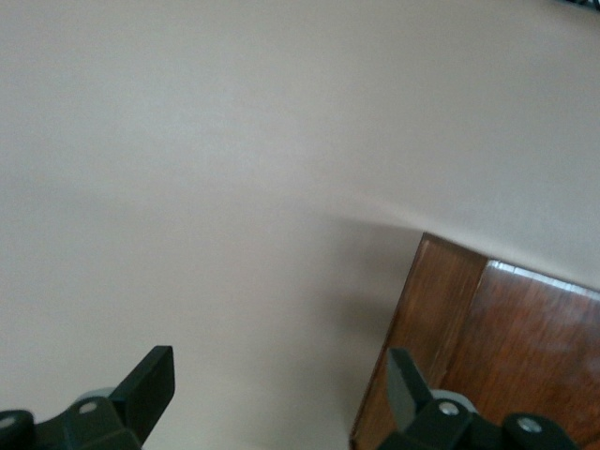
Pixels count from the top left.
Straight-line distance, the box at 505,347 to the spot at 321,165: 326 mm.
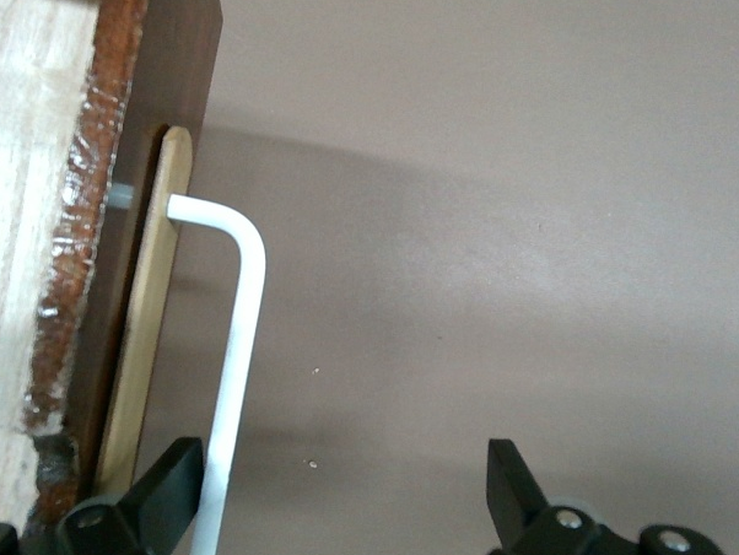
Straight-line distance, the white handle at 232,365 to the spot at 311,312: 154 mm.
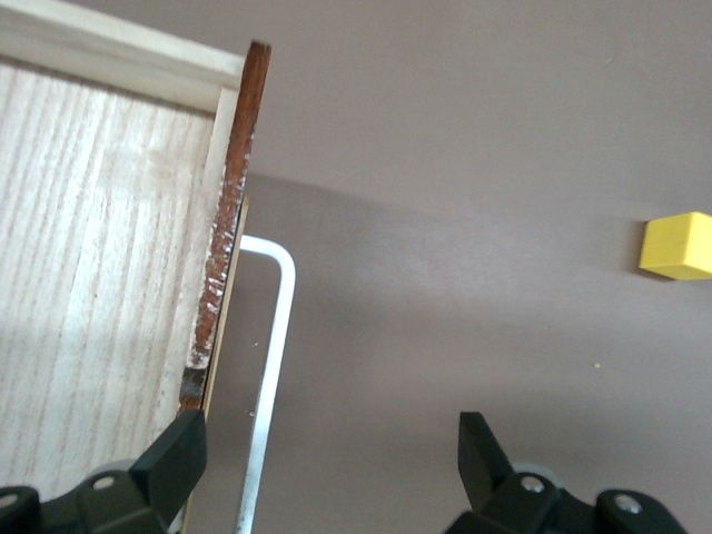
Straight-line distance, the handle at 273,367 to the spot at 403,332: 113 mm.
